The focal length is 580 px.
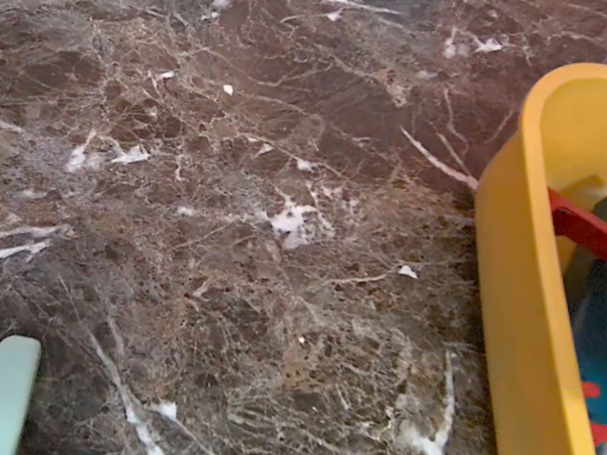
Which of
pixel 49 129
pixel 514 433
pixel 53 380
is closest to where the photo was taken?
pixel 53 380

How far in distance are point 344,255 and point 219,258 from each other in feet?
0.217

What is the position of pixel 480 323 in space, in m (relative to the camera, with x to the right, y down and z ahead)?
(0.084, 0.045, 0.322)

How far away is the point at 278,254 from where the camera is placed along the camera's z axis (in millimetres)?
302

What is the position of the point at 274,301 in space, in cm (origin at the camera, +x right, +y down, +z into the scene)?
(-1.7, 3.4, 29.0)

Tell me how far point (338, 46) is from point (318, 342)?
0.181 metres

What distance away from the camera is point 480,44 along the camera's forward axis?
16.33 inches

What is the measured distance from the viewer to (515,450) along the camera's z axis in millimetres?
263

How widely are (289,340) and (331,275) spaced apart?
4.1cm

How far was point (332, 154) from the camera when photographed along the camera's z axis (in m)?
0.339

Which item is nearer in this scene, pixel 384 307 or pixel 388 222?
pixel 384 307

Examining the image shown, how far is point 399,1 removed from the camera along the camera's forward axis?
410 millimetres

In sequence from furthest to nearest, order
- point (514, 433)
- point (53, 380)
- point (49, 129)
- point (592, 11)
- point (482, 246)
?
point (592, 11), point (482, 246), point (49, 129), point (514, 433), point (53, 380)

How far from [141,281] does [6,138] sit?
4.04 inches

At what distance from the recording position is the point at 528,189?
0.271 metres

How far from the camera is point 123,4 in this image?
339 millimetres

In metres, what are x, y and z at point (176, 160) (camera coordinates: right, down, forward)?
(-0.070, -0.034, 0.306)

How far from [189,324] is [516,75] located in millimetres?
268

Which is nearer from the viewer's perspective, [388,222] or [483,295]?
[483,295]

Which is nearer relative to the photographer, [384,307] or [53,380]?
[53,380]

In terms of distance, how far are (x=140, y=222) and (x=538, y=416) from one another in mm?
185

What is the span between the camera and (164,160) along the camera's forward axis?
30.3cm

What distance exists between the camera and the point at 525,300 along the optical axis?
0.264m
